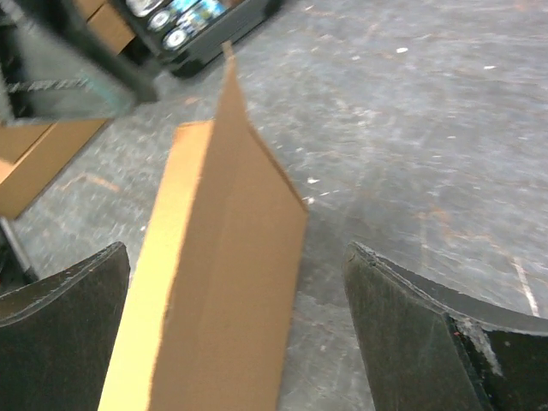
Determine if the cardboard at 199,353 is positioned left of the end effector. Reply YES or NO.
Answer:
YES
Estimate the distance between the camera and the cardboard at 199,353. Write numbers in words.
Answer:
Twenty-three centimetres
